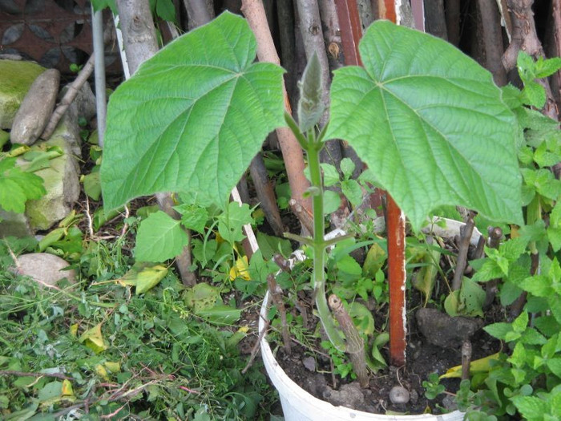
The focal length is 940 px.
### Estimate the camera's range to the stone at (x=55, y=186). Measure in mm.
1963

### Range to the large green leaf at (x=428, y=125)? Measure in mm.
981

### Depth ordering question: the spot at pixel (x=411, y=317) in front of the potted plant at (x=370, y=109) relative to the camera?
No.

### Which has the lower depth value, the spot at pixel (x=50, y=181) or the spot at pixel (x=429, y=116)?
spot at pixel (x=429, y=116)

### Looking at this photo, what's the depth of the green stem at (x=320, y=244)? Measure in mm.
1107

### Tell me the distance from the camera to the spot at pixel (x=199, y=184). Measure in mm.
965

